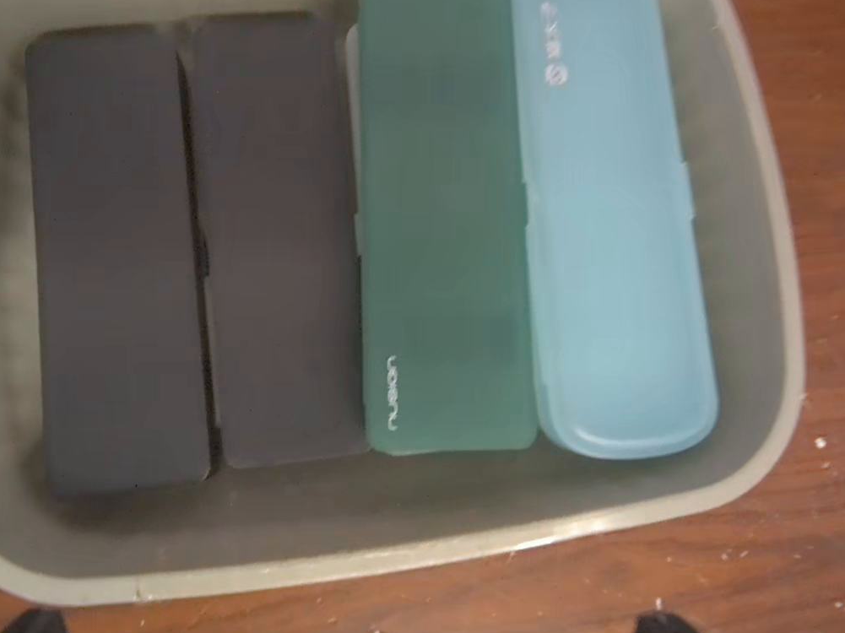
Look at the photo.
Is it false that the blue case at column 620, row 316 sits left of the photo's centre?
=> yes
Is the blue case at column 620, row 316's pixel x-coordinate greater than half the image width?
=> yes
